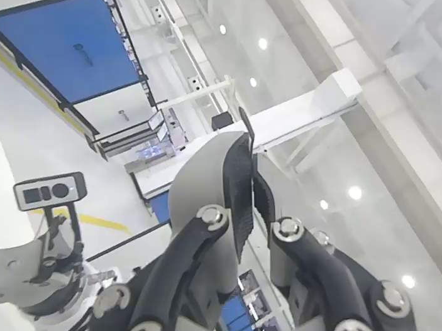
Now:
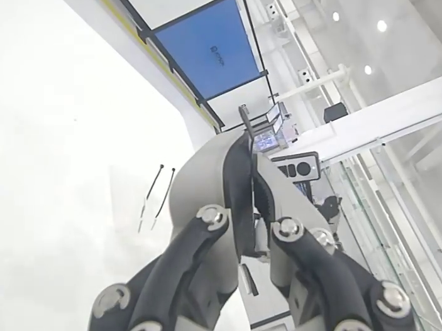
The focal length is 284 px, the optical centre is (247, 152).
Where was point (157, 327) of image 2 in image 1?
on the gripper
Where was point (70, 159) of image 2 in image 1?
out of view
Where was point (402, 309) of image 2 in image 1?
on the gripper
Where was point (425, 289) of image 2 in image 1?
hidden
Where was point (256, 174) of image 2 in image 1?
on the gripper
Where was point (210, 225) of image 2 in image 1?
on the gripper
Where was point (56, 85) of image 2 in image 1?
out of view
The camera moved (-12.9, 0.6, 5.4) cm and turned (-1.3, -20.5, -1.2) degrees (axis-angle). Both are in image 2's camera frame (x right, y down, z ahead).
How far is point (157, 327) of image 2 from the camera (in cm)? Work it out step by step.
Same point in image 1: it moves with the camera, so can't triangulate
Depth by eye ≈ 6.1 cm
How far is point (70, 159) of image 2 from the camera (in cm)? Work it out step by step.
Same point in image 1: out of view, so can't triangulate
Depth by eye ≈ 31.6 cm
